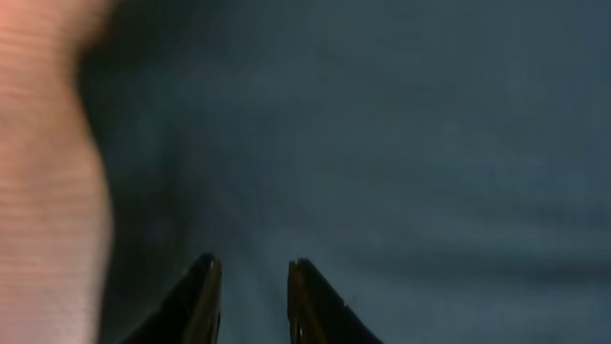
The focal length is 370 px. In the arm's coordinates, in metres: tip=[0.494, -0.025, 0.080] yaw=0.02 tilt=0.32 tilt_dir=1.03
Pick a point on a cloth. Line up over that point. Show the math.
Cloth: at (349, 89)
Where the gripper would land: (224, 178)
Gap right in the image: about 0.063 m
Gap up in the image: about 0.044 m
Image right, in the arm's axes = (cos(yaw), sin(yaw)) = (cos(0.02), sin(0.02)) = (1.000, 0.020)
Image up, in the arm's axes = (-sin(yaw), cos(yaw)) = (-0.020, 1.000)
Move = gap right * image right + gap up * image up = 0.063 * (1.000, 0.020) + 0.044 * (-0.020, 1.000) = (0.062, 0.045) m
Target = tip + move = (0.494, -0.025) + (0.062, 0.045) = (0.556, 0.020) m
Distance to move = sqrt(0.062^2 + 0.045^2) = 0.077 m
Lined up before moving (within 0.02 m)? 0.077 >= 0.02, so no
